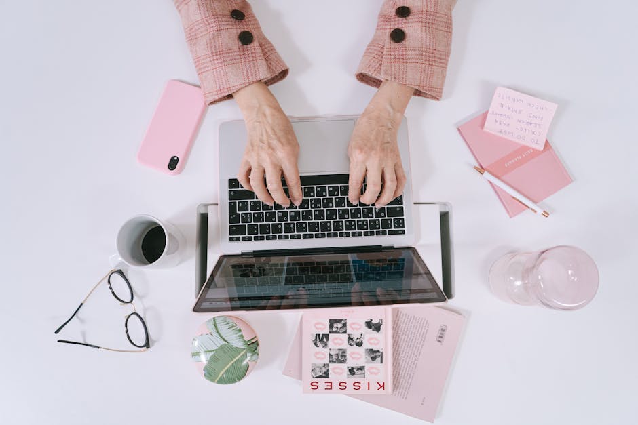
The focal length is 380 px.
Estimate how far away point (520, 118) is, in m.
0.789
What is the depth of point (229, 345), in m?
0.777
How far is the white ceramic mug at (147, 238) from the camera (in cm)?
74.2
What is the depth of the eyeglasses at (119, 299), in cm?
79.8
